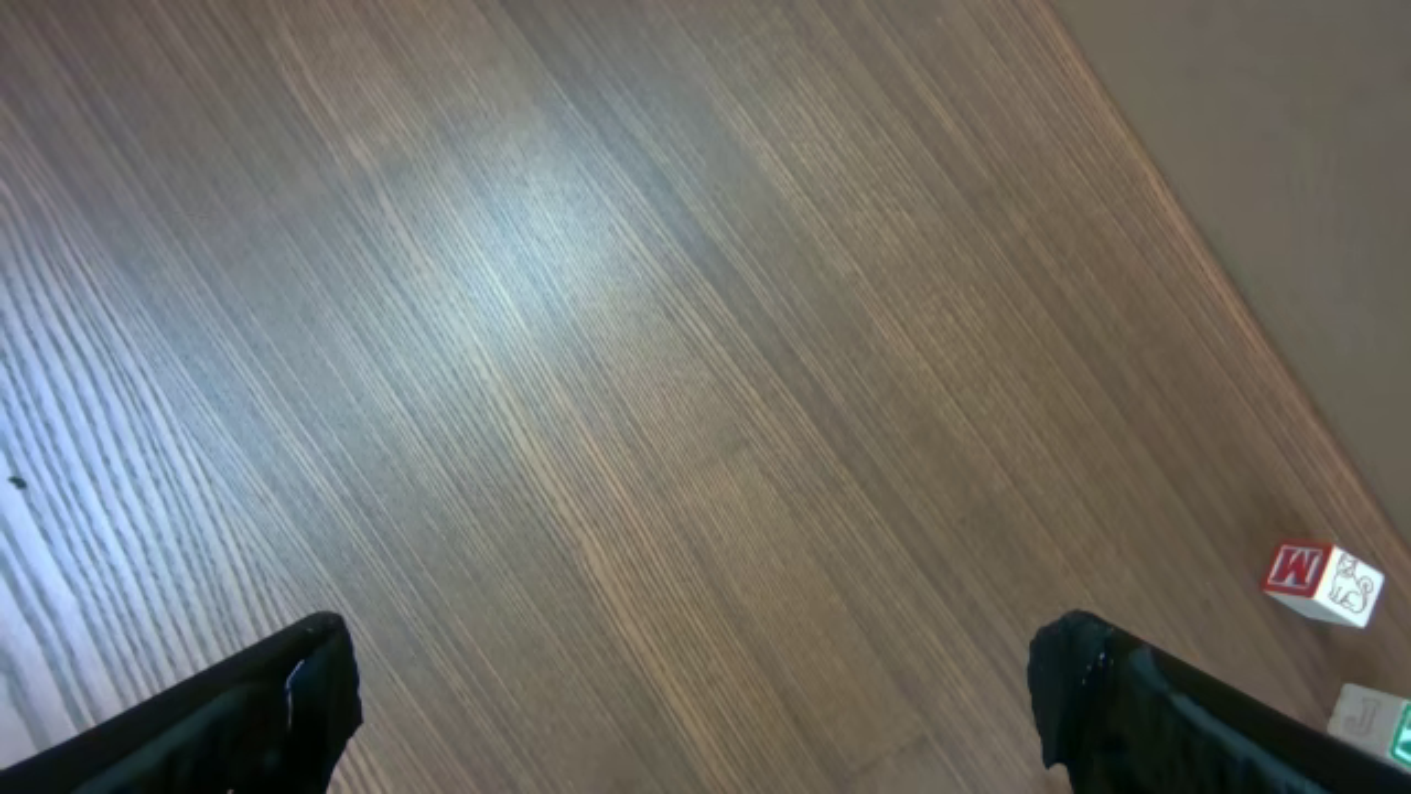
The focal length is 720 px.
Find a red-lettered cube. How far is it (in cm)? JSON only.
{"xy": [1323, 578], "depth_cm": 34.7}
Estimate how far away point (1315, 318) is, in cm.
40.0
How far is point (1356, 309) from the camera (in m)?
0.40
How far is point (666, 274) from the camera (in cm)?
36.1
